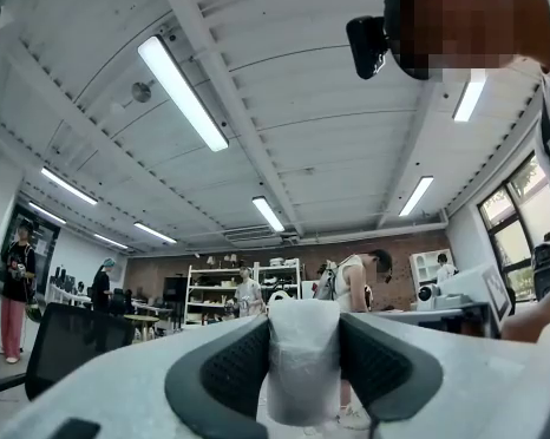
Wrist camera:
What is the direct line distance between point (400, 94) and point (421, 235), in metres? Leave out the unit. 3.89
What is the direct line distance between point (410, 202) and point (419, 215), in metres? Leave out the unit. 1.82
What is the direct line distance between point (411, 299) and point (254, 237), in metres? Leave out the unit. 4.25
